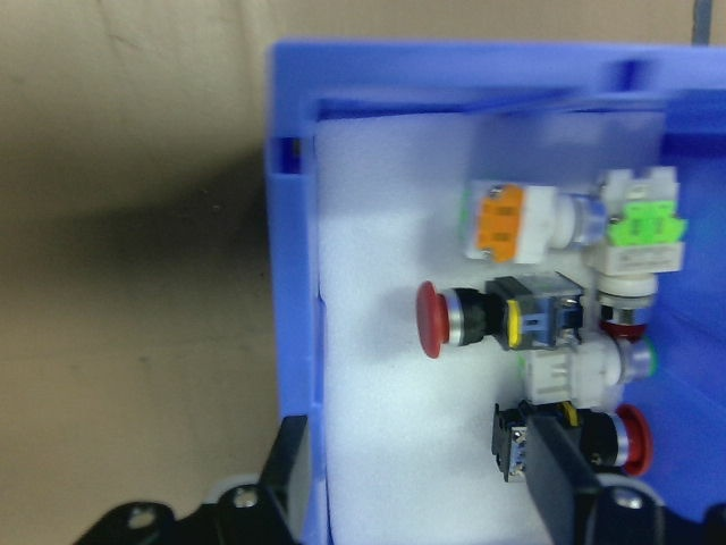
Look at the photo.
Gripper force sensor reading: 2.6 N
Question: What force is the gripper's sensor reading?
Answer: The gripper's force sensor reads 2.6 N.

Question: Please tell me the depth of point (467, 444) as seen from the camera. Measure in cm.
Answer: 31.9 centimetres

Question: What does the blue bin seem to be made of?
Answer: It seems to be made of plastic.

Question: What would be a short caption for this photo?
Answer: Push-button switches in a blue bin

Question: Give the depth of point (494, 425) relative to the camera. Measure in cm.
Answer: 31.3 centimetres

Question: I'm trying to figure out if point (301, 452) or point (34, 407) is closer to the camera. Which?
Answer: point (301, 452)

Question: Which of the white foam liner at (386, 341) and the red mushroom-head button at (431, 319) is the camera farther from?
Answer: the white foam liner

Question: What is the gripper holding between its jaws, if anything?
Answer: The gripper does not appear to be holding anything, as its jaws are wide apart.

